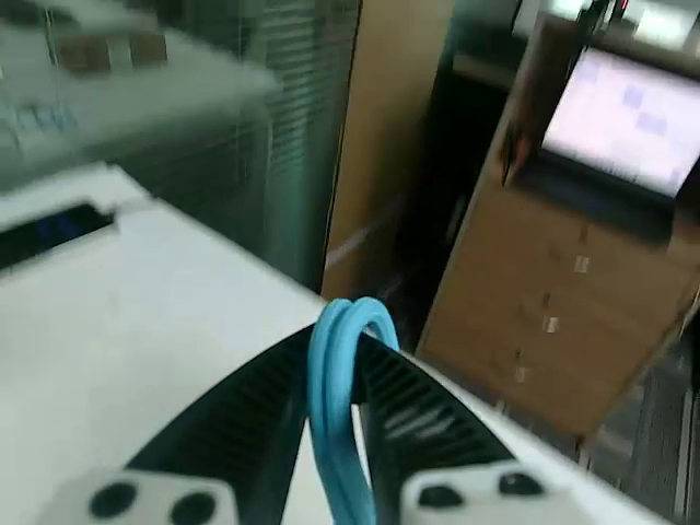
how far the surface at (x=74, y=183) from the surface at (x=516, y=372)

49.7 in

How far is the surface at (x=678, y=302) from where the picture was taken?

45.8 in

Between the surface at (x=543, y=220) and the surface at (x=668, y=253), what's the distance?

11.0 in

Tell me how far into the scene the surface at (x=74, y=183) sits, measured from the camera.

28.6 in

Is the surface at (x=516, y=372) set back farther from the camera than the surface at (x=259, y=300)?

yes

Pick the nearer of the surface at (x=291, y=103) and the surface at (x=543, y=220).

the surface at (x=291, y=103)

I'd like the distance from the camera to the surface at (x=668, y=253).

44.1 in

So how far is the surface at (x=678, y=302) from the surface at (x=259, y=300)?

41.4 in

